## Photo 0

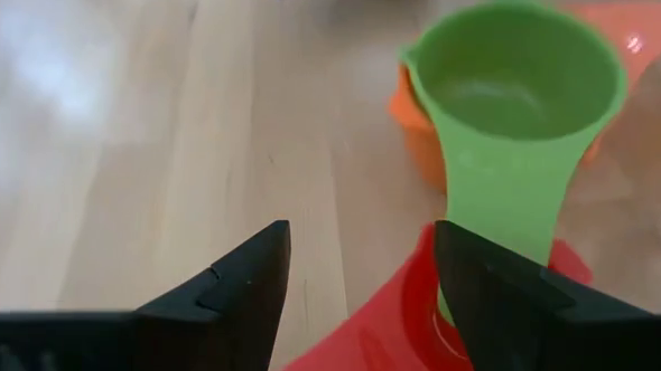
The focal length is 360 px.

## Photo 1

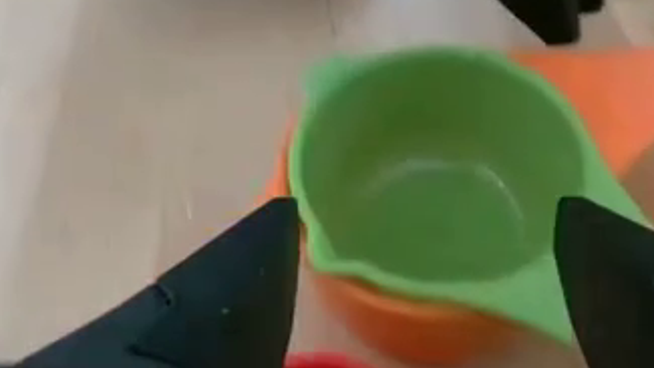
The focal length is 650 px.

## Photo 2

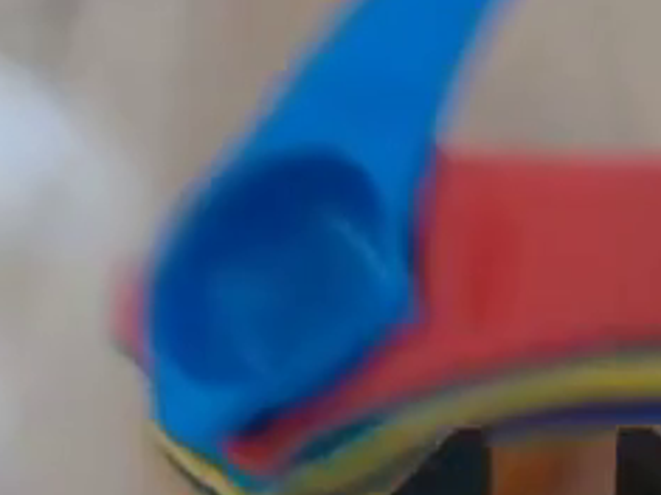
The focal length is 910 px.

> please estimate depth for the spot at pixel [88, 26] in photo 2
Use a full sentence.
The distance between the camera and the spot at pixel [88, 26] in photo 2 comes out to 37.2cm.
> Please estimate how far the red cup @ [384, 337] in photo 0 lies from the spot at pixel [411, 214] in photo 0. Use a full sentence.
The estimated distance from the spot at pixel [411, 214] in photo 0 to the red cup @ [384, 337] in photo 0 is 6.8cm.
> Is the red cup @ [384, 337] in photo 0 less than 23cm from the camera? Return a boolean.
true
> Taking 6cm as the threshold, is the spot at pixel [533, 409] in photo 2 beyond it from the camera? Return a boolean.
true
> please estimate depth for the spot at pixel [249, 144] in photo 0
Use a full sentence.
The depth at the spot at pixel [249, 144] in photo 0 is 21.1cm.
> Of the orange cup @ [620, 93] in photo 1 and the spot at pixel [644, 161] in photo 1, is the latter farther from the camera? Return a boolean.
true
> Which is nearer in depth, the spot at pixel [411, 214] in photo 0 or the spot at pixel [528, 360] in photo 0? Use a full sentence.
Between the spot at pixel [411, 214] in photo 0 and the spot at pixel [528, 360] in photo 0, the one closer to the camera is the spot at pixel [528, 360] in photo 0.
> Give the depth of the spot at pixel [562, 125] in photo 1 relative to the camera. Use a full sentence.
The estimated depth of the spot at pixel [562, 125] in photo 1 from the camera is 17.0cm.
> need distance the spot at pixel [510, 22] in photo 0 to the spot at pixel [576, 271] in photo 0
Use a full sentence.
The segment joining the spot at pixel [510, 22] in photo 0 and the spot at pixel [576, 271] in photo 0 has a length of 11.3cm.
